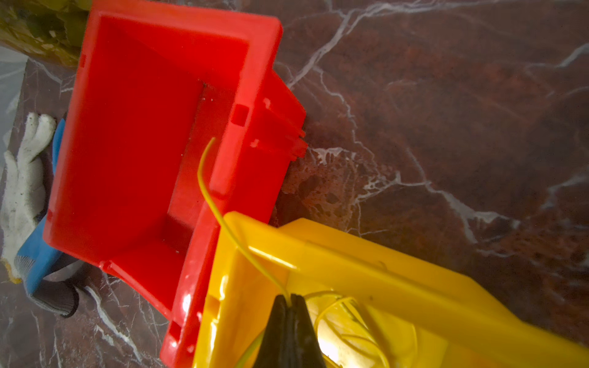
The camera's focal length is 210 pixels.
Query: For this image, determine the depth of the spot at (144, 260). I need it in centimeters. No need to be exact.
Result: 17 centimeters
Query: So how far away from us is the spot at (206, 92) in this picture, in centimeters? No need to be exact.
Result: 18 centimeters
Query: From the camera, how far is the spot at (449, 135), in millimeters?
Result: 119 millimeters
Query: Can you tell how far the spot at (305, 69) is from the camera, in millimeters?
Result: 151 millimeters
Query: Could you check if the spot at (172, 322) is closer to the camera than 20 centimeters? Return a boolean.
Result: true
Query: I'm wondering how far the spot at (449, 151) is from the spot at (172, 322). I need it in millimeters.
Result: 164 millimeters
